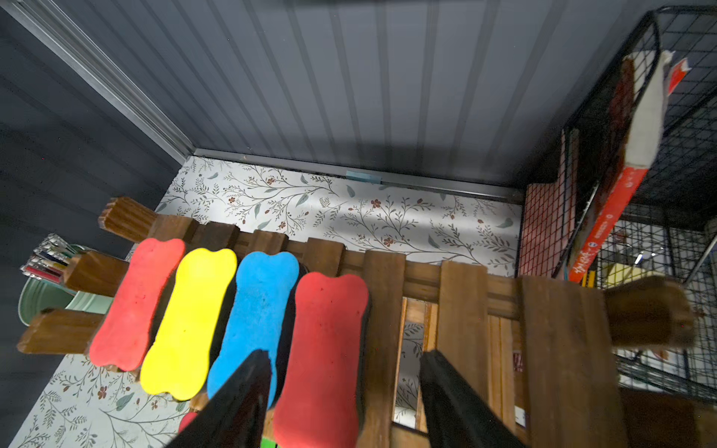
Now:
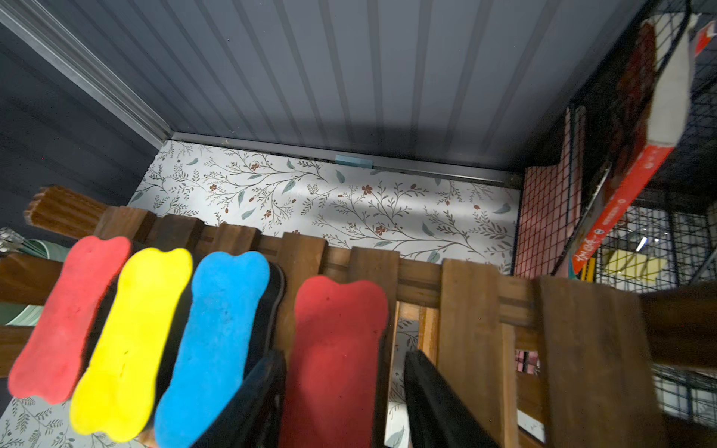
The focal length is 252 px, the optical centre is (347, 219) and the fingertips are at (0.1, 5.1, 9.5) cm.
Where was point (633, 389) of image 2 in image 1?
[595, 366]
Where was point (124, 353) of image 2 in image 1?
[183, 331]
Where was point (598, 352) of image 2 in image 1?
[568, 336]
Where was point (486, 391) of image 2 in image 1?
[476, 367]
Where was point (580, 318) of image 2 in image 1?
[554, 309]
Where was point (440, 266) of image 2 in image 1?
[439, 267]
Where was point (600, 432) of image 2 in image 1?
[567, 399]
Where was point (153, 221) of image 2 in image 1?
[196, 228]
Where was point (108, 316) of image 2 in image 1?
[168, 302]
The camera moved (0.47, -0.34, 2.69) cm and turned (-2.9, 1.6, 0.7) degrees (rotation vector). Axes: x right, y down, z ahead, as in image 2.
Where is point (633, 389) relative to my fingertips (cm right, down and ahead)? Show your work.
Match in image 1: (595, 366)
Lens distortion: small
Corrected for the turn = (595, 366) rotated by (2.9, -1.6, -0.7) degrees = (577, 343)
Parallax in x = 577 - 633 = -56 px
Pixels from centre = 577 - 347 = 230 px
Depth = (focal length · move right - pixels from centre · move ahead) / parallax = (252 · 0.47 - 230 · 2.69) / (-56) = (118.44 - 618.7) / (-56) = -500.26 / (-56) = 8.9 cm
Right of the camera ≈ 10.1 cm
Down from the camera ≈ 5.6 cm
Offset = (right, down, depth) - fingertips = (10.1, 5.6, 8.9) - (0.1, 5.1, 9.5) = (10.0, 0.5, -0.6) cm
Between the fingers? no
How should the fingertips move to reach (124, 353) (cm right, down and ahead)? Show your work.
Match in image 1: (183, 331)
Lens distortion: small
Corrected for the turn = (183, 331) rotated by (2.9, -1.6, -0.7) degrees = (178, 320)
Parallax in x = 178 - 124 = 54 px
Pixels from centre = 178 - 347 = -169 px
Depth = (focal length · move right - pixels from centre · move ahead) / parallax = (252 · 0.47 - (-169) · 2.69) / 54 = (118.44 - (-454.61)) / 54 = 573.05 / 54 = 10.6 cm
Right of the camera ≈ -9.4 cm
Down from the camera ≈ 5.3 cm
Offset = (right, down, depth) - fingertips = (-9.4, 5.3, 10.6) - (0.1, 5.1, 9.5) = (-9.5, 0.2, 1.1) cm
Between the fingers? no
